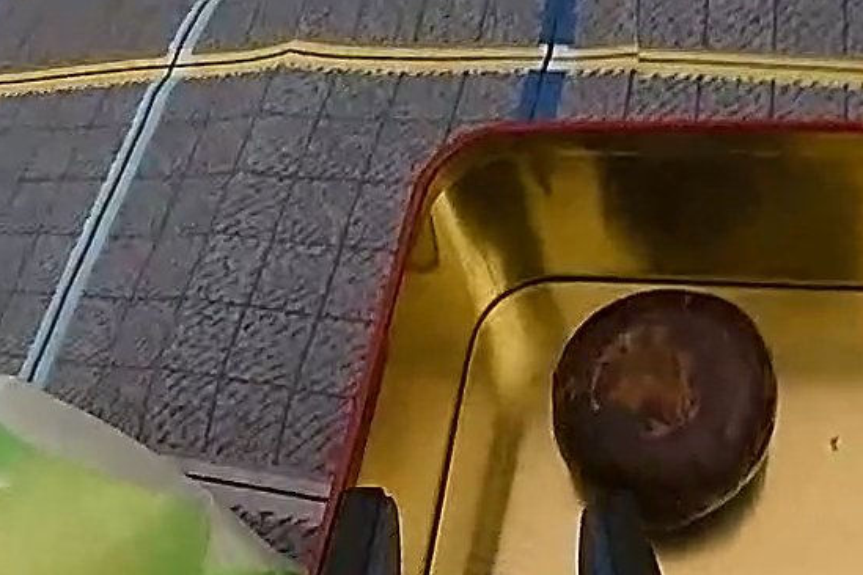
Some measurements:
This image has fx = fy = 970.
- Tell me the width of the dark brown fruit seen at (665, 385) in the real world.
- 3.6cm
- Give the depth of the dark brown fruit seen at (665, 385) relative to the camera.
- 14.6cm
